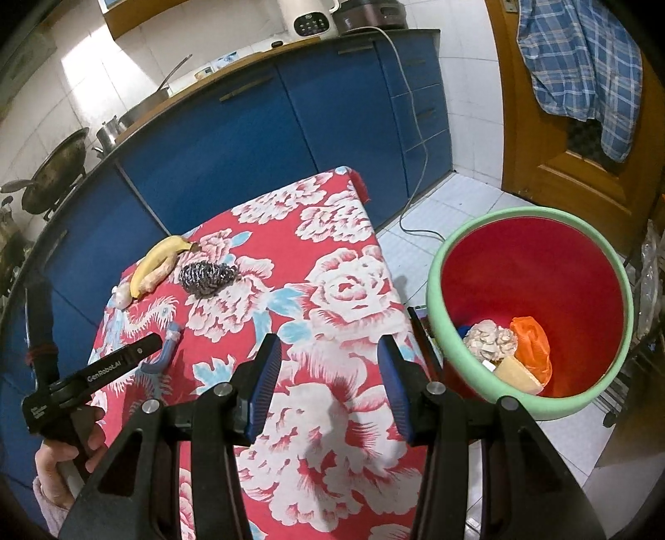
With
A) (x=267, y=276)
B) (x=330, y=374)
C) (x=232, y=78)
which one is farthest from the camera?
(x=232, y=78)

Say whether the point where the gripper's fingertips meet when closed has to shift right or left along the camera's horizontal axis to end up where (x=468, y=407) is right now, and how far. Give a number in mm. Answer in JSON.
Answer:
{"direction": "right", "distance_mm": 46}

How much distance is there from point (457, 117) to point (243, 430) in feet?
4.386

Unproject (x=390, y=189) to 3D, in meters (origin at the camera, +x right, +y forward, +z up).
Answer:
(0.241, 0.977, 0.347)

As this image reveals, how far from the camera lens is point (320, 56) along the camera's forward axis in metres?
0.534

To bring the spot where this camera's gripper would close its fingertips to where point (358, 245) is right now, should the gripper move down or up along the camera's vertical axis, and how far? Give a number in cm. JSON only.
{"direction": "up", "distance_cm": 6.8}

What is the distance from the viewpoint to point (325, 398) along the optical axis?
0.571ft

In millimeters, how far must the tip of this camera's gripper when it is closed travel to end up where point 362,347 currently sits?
70

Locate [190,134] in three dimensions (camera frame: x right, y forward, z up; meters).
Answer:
(-0.338, 0.478, 0.339)

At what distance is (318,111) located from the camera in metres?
0.638

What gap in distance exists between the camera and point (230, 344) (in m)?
0.234

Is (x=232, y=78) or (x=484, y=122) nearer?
(x=232, y=78)

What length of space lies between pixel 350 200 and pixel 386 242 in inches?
28.85

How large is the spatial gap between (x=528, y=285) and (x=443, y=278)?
19.3cm

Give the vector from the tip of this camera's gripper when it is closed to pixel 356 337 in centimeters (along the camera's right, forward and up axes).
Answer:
(2.0, 7.0, -1.3)

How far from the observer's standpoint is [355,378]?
0.177m

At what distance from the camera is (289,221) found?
1.114 ft

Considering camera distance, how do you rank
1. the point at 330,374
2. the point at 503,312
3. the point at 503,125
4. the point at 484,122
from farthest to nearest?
the point at 484,122 > the point at 503,125 > the point at 503,312 > the point at 330,374

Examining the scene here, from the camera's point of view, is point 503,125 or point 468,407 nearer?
point 468,407

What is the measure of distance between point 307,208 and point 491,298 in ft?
1.040

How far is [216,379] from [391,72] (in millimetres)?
1002

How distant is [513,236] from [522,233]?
0.014 meters

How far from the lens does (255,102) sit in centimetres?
52.6

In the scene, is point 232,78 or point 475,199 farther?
point 475,199

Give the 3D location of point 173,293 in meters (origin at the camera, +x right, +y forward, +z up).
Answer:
(-0.233, 0.328, -0.027)

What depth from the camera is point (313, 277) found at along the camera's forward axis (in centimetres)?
25.8

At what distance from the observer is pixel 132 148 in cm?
40.5
